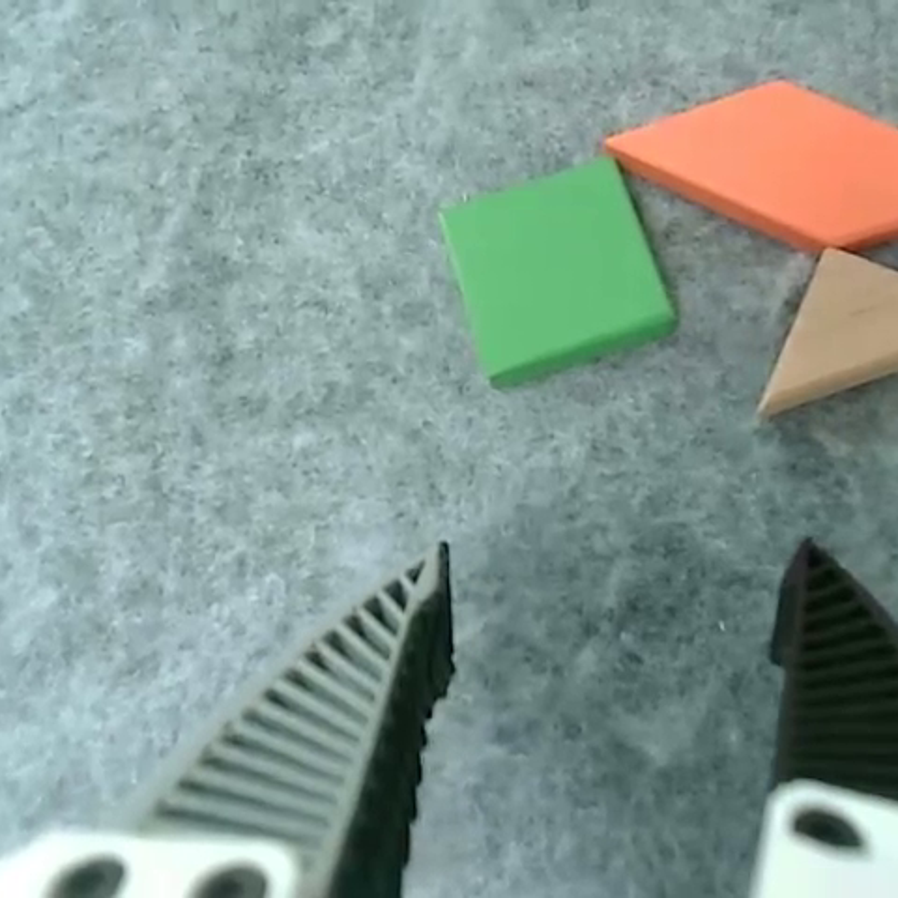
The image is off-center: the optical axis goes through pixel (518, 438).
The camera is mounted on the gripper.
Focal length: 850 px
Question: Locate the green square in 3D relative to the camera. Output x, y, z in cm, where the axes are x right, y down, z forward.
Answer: (0.7, -2.9, 14.4)

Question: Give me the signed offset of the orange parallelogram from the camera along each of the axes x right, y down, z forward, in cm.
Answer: (5.0, -4.7, 14.7)

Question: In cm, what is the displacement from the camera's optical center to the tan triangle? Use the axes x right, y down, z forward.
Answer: (5.8, -1.8, 13.8)

